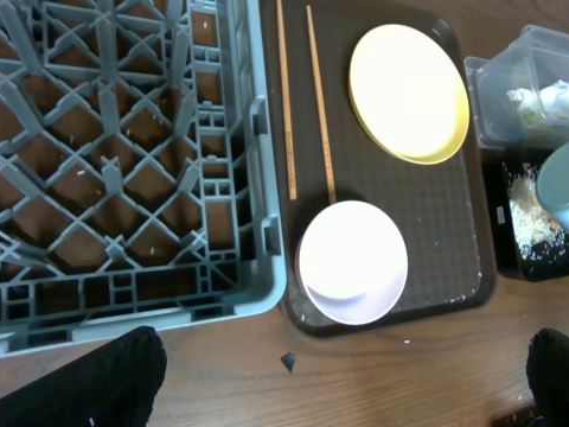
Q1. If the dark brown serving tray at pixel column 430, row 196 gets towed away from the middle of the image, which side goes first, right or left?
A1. right

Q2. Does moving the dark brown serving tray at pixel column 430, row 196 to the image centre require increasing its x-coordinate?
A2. no

